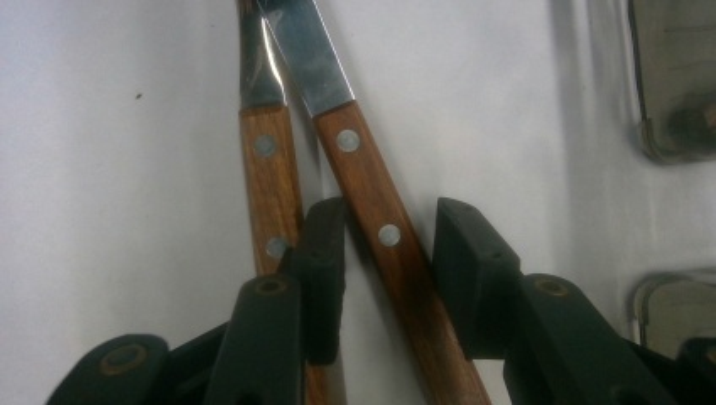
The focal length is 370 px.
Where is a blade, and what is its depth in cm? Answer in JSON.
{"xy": [321, 93], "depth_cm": 9.9}
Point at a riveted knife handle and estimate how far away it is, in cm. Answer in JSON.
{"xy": [453, 383], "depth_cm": 9.7}
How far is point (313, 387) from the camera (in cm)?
9.0
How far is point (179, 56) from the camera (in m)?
0.107
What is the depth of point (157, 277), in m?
0.108
